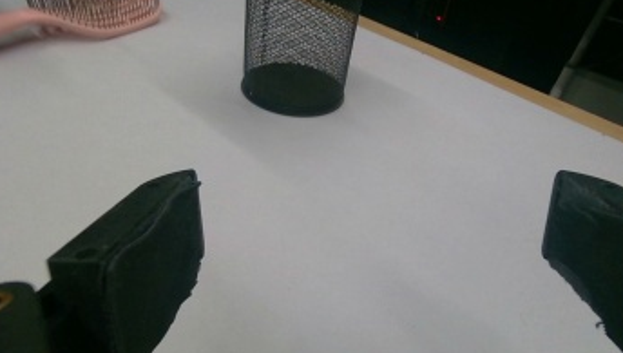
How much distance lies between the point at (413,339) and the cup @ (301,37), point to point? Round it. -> 19 cm
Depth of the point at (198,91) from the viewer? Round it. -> 30 cm
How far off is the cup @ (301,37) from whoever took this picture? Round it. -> 26 cm
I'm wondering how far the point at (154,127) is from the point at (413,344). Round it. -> 20 cm
